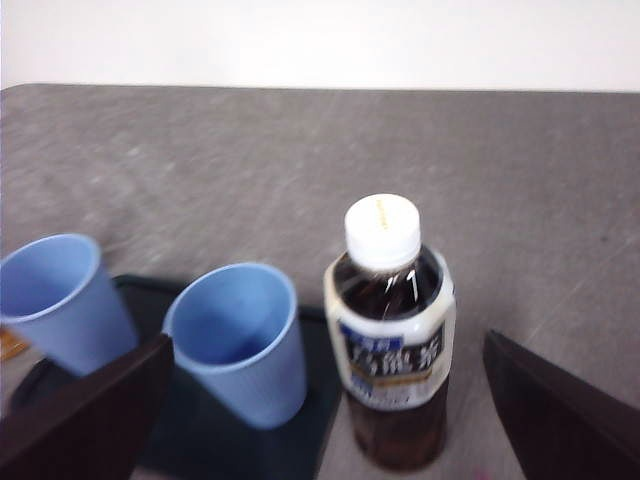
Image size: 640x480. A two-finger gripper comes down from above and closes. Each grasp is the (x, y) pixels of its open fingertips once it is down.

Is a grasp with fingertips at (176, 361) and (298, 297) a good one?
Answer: Yes

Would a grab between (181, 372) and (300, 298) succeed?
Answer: Yes

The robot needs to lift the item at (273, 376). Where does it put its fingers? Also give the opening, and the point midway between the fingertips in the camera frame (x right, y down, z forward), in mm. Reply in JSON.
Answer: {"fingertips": [[178, 368], [304, 306]], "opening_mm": 90, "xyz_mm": [-56, 65, 301]}

